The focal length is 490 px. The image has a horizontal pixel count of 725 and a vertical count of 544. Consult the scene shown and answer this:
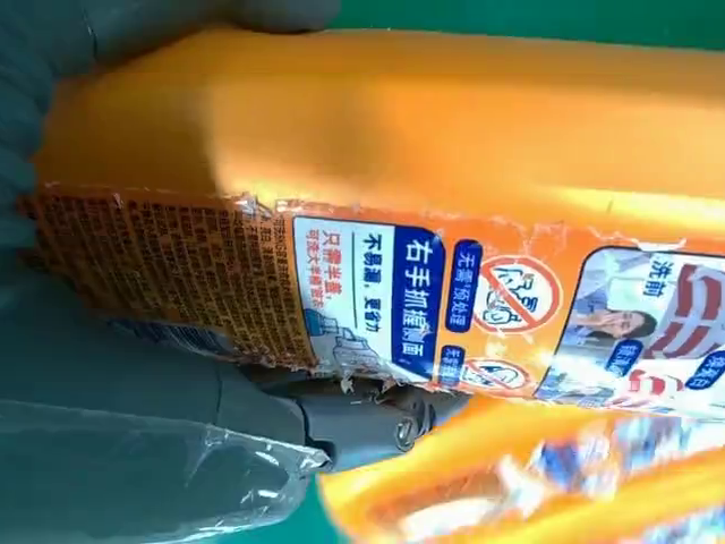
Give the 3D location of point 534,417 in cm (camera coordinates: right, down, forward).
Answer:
(7.0, 6.0, 19.8)

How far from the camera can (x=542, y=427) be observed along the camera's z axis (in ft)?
0.651

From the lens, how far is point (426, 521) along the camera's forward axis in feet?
0.723

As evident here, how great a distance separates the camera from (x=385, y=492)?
215mm

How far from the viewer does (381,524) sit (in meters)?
0.221

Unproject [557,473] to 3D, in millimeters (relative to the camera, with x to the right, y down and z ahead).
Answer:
(84, 86, 206)

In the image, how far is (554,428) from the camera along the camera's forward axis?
0.198 m

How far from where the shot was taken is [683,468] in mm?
259

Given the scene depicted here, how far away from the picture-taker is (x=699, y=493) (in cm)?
25.9

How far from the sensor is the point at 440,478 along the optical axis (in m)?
0.210

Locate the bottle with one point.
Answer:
[479, 149]
